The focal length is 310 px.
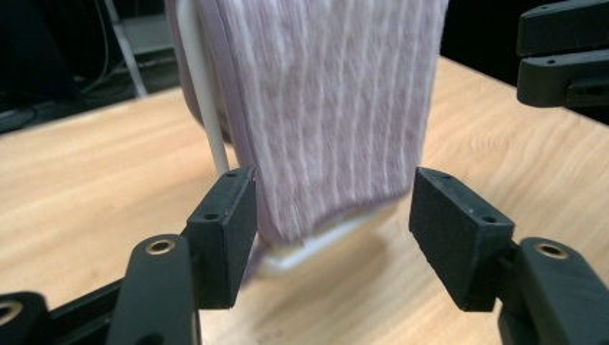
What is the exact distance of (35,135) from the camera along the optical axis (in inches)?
13.64

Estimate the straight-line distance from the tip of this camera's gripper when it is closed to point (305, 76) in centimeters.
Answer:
6.7

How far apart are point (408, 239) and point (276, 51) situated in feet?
0.612

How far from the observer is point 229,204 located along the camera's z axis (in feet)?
0.253

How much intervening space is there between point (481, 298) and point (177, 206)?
25.5 centimetres

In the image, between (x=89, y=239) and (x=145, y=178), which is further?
(x=145, y=178)

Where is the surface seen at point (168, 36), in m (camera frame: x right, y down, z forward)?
(-0.643, -0.647, 1.479)

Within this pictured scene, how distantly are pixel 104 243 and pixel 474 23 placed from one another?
3.558 ft

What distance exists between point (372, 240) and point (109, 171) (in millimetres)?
260

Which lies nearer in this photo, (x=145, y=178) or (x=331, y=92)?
(x=331, y=92)

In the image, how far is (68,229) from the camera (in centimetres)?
25.6

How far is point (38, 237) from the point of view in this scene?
250 millimetres

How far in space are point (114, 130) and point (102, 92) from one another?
1.595 meters

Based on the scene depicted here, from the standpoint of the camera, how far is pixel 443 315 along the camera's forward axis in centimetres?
21.0

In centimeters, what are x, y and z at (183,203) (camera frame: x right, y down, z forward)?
(-10.8, 2.8, 27.8)

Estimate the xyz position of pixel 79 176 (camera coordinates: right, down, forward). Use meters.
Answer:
(-0.218, 0.004, 0.301)

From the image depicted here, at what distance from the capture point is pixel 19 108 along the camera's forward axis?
5.009ft

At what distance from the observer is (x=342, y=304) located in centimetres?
21.5

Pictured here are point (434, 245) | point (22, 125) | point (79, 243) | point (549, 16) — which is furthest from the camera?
point (22, 125)

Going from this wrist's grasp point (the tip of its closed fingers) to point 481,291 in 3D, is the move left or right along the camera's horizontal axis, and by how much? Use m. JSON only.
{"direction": "right", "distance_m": 0.031}

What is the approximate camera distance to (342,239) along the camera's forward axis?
25.2 cm

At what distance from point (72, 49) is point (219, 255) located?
6.689ft

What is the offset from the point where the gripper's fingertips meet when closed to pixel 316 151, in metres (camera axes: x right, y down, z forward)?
(-0.003, -0.018, 0.063)

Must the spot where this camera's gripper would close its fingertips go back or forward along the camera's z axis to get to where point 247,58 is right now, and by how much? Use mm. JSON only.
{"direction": "forward", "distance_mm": 21}

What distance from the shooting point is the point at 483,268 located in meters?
0.070

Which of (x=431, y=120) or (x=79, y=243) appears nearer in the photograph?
(x=79, y=243)

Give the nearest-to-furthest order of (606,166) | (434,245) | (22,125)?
(434,245), (606,166), (22,125)
